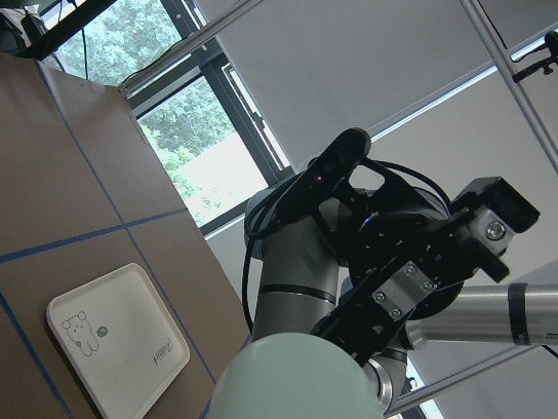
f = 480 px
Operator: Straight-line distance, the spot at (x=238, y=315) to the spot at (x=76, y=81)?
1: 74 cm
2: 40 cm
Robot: 1: 74 cm
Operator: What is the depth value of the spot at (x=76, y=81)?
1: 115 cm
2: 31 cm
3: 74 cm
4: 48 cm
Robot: 1: 115 cm
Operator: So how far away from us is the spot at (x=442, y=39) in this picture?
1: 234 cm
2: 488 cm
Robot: 1: 234 cm
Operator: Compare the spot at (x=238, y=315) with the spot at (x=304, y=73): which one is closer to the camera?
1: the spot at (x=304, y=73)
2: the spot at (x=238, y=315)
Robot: 2: the spot at (x=238, y=315)
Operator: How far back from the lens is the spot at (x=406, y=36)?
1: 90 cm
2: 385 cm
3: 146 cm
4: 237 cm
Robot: 4: 237 cm
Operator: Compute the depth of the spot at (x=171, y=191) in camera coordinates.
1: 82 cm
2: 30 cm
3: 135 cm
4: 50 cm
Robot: 3: 135 cm
